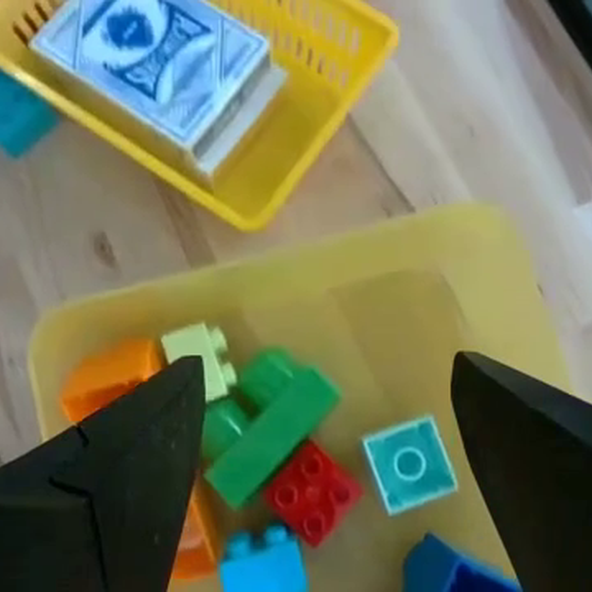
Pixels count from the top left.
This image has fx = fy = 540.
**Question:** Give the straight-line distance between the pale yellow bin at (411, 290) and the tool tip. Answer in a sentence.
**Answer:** The Euclidean distance from the gripper fingertips to the pale yellow bin at (411, 290) is 16.4 centimetres.

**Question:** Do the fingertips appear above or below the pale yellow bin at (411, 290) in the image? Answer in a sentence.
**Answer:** In the image, the fingertips are below the pale yellow bin at (411, 290).

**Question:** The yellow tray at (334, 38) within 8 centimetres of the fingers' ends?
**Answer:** No.

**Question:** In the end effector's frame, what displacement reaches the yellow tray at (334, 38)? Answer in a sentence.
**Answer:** The hand-frame displacement from the fingertips to the yellow tray at (334, 38) is 1.0 centimetres to the right, 8.0 centimetres up and 18.1 centimetres forward.

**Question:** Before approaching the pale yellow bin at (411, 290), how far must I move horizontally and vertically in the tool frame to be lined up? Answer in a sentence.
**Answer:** To center the pale yellow bin at (411, 290) on the tool axis, the gripper moves 4.9 centimetres to the right and 3.5 centimetres down.

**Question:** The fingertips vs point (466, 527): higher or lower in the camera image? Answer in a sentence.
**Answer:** In the camera image, the fingertips appear higher than point (466, 527).

